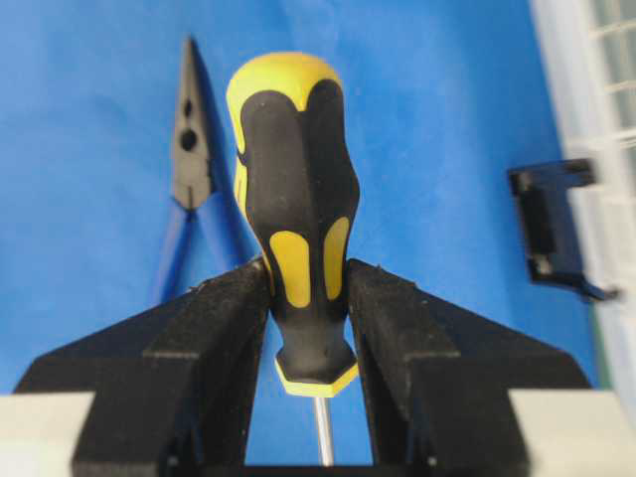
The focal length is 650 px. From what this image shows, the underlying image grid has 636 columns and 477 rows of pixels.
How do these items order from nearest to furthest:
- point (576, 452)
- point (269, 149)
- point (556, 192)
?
point (576, 452)
point (269, 149)
point (556, 192)

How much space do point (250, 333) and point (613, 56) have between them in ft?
0.69

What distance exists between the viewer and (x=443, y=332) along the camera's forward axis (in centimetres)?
9.8

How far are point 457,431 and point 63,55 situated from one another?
0.972 feet

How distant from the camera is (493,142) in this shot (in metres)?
0.28

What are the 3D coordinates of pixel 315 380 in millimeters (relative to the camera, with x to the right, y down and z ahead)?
(0, 30, 148)

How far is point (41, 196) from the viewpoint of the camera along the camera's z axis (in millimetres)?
324

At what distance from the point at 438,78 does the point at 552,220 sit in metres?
0.08

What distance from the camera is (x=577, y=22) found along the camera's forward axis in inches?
10.30

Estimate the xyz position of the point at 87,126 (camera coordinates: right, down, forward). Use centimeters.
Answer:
(-11.0, -5.9, 31.4)

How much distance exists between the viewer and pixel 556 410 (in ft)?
0.25

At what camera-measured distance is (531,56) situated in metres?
0.27

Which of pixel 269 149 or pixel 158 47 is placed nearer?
pixel 269 149

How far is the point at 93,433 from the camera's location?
77mm

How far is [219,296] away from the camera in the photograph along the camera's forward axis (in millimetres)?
118

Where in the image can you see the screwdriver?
(294, 199)

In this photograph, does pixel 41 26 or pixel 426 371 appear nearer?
pixel 426 371
